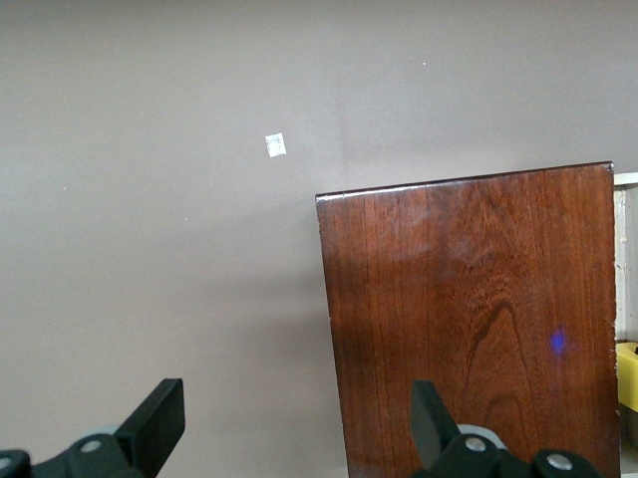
- Tell me the distance from the viewpoint to the small white square near x=277, y=145. Report lengths in centimeters. Answer in a sentence.
- In this image, the depth of the small white square near x=277, y=145 is roughly 53.7 centimeters.
- Now find how far the box near x=469, y=299 is from the small white square near x=277, y=145. Report lengths in centimeters. Answer in a sentence.
- The segment joining the small white square near x=277, y=145 and the box near x=469, y=299 has a length of 33.0 centimeters.
- Give me the depth of the box near x=469, y=299. Report lengths in centimeters. Answer in a sentence.
- The z-distance from the camera to the box near x=469, y=299 is 34.3 centimeters.
- Depth of the surface at x=434, y=395 from the viewer in centimeters? Answer in a sentence.
- The surface at x=434, y=395 lies at roughly 13.2 centimeters from the camera.
- How much distance separates the camera from the surface at x=131, y=430 in centimeters? Tell me briefly.
- The surface at x=131, y=430 is at a depth of 11.6 centimeters.
